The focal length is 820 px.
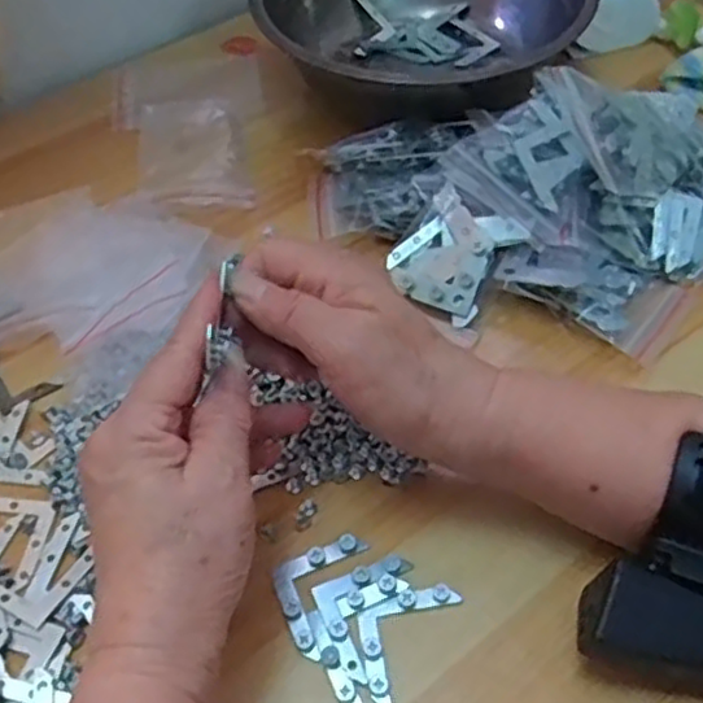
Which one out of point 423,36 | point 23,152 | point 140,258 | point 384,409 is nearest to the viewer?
point 384,409

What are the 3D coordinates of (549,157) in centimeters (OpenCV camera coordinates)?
(10.6, -10.4, 43.7)

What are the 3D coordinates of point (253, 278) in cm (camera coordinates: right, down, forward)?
(-3.8, -2.8, 31.5)

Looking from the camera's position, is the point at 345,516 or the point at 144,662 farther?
the point at 345,516

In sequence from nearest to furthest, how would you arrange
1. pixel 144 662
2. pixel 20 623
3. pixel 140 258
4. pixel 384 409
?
pixel 144 662
pixel 384 409
pixel 20 623
pixel 140 258

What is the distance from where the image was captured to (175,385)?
28.5 cm

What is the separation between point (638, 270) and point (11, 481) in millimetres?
327

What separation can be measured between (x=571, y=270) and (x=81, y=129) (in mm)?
338

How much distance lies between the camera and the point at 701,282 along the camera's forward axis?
0.434 metres

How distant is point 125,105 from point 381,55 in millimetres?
183

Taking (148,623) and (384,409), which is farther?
(384,409)

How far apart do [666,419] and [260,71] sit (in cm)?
39.4

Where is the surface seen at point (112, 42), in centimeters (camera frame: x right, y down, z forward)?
(-17.4, -22.5, 59.5)

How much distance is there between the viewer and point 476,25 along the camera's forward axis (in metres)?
0.587

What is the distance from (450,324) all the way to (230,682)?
0.202 m

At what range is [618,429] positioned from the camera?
0.295 metres

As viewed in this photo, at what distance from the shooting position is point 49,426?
39.4 centimetres

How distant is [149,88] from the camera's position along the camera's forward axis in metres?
0.574

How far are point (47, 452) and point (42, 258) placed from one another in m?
0.127

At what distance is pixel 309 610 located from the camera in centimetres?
32.9

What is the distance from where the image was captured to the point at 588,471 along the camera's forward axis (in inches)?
11.64

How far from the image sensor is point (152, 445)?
0.271m

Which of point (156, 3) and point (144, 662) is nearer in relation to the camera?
point (144, 662)
